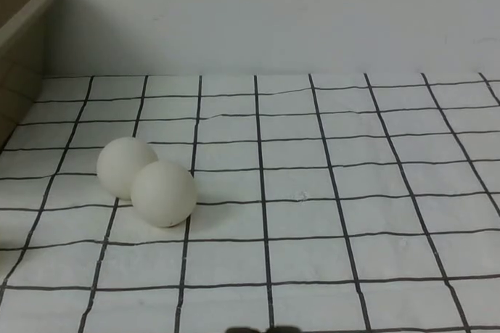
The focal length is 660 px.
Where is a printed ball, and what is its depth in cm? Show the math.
Pixel: (125, 155)
Endpoints: (105, 188), (139, 140)
Size in pixels = √((139 - 105)² + (188 - 140)²) = 59 px
Physical size ≈ 3.8 cm
Distance = focal length × physical size / size in pixels = 660 × 3.8 / 59 = 42.5 cm
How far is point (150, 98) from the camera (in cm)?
56.5
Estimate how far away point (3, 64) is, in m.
0.463
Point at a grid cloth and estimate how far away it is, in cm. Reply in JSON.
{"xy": [441, 218], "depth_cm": 40.5}
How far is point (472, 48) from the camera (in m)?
0.572
